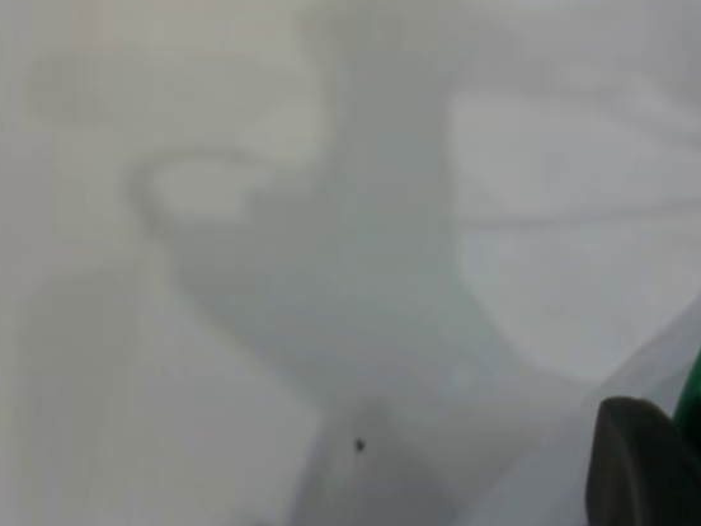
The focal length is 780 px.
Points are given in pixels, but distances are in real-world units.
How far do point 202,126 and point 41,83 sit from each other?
0.060 meters

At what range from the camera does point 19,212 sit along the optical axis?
0.912 feet

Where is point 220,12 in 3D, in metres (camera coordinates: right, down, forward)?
(-0.056, -0.107, 0.339)

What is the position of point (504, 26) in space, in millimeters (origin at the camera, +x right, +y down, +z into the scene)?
(78, -120, 398)

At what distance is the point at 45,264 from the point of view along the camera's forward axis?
10.76 inches

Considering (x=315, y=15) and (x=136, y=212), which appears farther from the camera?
(x=315, y=15)

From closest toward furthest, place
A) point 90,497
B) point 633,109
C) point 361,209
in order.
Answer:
1. point 90,497
2. point 361,209
3. point 633,109

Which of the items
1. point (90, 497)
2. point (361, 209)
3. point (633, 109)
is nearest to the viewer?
point (90, 497)

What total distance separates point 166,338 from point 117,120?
0.089 meters

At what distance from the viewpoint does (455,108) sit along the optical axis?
0.364m

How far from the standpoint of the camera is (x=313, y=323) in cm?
29.7

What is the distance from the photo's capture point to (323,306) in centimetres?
30.1

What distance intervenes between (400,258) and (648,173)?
154 mm

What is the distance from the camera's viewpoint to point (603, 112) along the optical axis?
1.308 feet

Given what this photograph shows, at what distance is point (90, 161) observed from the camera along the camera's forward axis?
293mm

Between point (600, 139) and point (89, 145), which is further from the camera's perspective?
point (600, 139)

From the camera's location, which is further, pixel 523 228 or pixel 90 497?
pixel 523 228

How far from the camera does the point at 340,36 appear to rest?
357mm

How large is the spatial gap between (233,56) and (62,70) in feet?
0.223

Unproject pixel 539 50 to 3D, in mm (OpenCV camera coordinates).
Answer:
(96, -108, 400)

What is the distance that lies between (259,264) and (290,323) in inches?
1.01

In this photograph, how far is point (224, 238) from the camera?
299 millimetres

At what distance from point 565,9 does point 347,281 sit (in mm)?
216
